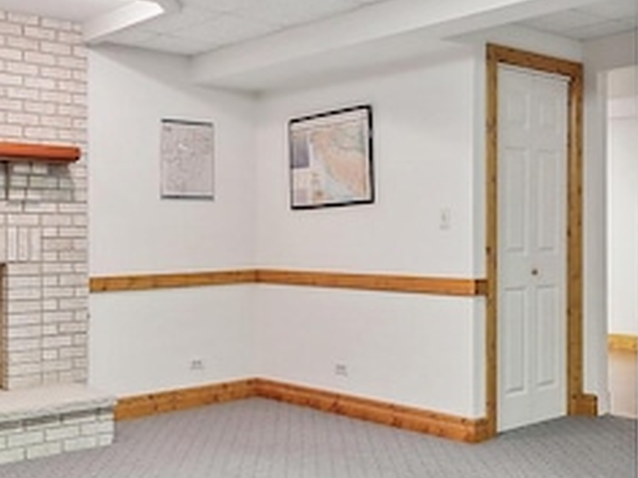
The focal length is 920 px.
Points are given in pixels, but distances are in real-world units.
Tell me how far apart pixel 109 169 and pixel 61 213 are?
450 millimetres

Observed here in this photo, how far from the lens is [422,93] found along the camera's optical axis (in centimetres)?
530

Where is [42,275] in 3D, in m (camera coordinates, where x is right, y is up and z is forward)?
(-1.58, -0.21, 5.16)

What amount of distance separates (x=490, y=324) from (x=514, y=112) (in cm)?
123

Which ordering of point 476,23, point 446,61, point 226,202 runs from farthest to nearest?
point 226,202 → point 446,61 → point 476,23

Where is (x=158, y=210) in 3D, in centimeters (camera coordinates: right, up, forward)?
(-102, 18, 579)

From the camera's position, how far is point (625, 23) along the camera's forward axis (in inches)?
206

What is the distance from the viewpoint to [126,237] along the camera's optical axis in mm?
5616

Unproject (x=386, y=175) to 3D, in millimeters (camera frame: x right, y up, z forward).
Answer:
(399, 378, 5517)

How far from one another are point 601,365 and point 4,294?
3.63 m

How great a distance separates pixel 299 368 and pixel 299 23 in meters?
2.25

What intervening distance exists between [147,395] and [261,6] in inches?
98.2

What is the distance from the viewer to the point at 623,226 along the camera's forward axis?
9.10 m

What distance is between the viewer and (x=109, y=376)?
5.51 metres

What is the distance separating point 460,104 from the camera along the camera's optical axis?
5.11m

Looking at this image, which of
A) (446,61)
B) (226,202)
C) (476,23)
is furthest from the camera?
(226,202)

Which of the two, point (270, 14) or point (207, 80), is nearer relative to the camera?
point (270, 14)

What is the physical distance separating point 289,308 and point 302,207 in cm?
68

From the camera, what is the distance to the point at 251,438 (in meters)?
5.01

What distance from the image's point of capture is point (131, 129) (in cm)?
565

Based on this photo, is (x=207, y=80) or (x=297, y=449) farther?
(x=207, y=80)

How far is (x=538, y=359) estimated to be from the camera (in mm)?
5493

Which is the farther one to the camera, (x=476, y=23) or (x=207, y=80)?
(x=207, y=80)
